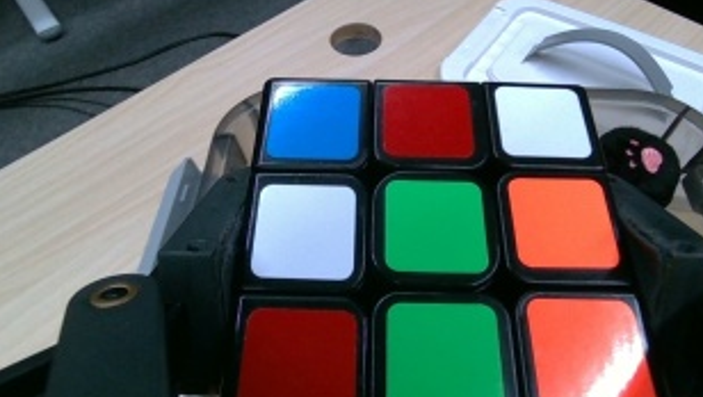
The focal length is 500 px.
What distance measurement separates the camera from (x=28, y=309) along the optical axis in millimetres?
331

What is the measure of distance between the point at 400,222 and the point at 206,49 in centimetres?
150.4

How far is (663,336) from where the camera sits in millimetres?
71

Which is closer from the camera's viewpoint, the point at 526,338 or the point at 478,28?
the point at 526,338

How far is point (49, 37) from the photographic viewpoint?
149.2 cm

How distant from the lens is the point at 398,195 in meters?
0.084

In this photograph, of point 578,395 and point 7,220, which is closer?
point 578,395

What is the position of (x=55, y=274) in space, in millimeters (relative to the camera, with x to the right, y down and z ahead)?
(-200, 52, 343)

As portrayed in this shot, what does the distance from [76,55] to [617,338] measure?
168.6 cm

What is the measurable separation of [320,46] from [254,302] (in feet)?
1.382

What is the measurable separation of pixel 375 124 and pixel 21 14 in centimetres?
192.5

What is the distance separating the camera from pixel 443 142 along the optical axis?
0.089m

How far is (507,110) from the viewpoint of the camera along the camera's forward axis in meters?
0.092

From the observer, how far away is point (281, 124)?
3.60 inches

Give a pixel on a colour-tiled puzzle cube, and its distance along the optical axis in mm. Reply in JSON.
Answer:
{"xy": [437, 254], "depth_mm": 78}

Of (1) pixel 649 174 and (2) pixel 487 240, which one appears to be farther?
(1) pixel 649 174

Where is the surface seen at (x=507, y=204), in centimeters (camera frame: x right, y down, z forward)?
(2.6, 0.1, 8.2)

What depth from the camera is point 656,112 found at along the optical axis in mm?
234
